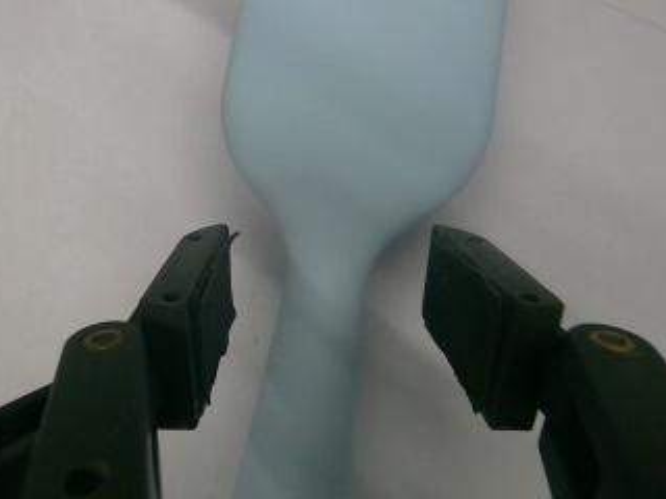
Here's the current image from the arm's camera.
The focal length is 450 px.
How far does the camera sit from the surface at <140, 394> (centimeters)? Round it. It's roughly 6 centimeters from the lens.
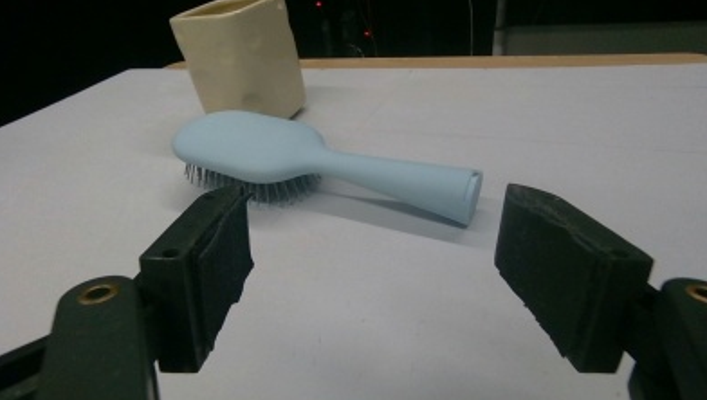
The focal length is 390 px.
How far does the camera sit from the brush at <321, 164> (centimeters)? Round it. It's roughly 25 centimeters from the lens.
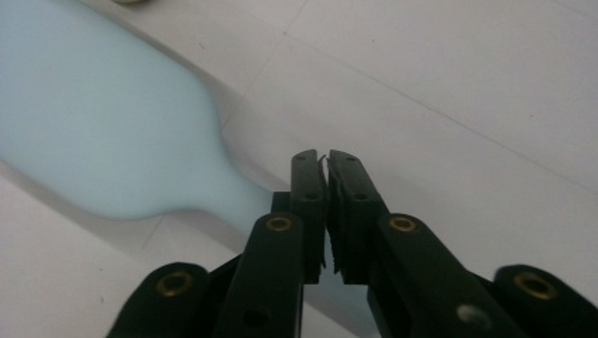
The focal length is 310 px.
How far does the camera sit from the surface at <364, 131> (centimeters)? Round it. It's roughly 16 centimeters from the lens.
